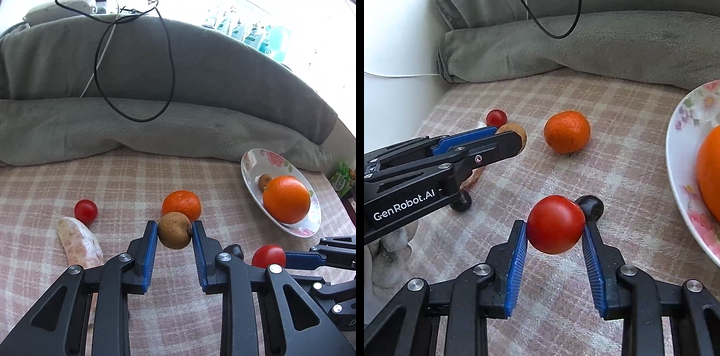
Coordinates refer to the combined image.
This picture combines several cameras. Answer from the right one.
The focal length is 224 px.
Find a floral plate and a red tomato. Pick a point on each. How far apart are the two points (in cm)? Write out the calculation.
Floral plate: pixel (714, 102), depth ≈ 14.9 cm
Red tomato: pixel (556, 224), depth ≈ 10.8 cm
Difference in the image plane ≈ 16.3 cm
Depth difference = 14.9 - 10.8 = 4.1 cm
Total distance = √(difference in the image plane² + depth difference²) = √(16.3² + 4.1²) = 16.8 cm
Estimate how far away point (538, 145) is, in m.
0.23
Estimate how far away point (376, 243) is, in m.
0.11
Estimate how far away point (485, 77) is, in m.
0.33
